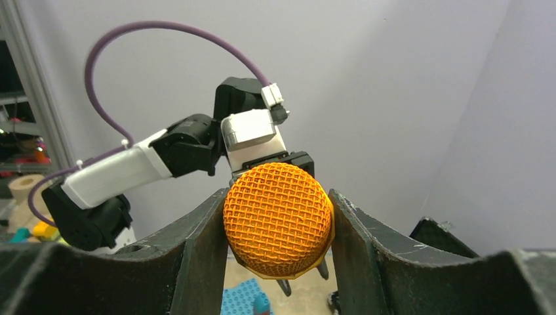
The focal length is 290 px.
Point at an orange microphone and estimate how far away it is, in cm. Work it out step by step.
Location: (278, 211)
Edges: (278, 163), (278, 279)
Apparent span = 279 - 163 = 116 px
Physical span ≈ 4.7 cm
Depth = focal length · physical span / apparent span = 290 · 4.7 / 116 = 11.8 cm
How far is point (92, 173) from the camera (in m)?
0.406
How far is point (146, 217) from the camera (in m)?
0.837
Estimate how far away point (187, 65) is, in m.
0.642
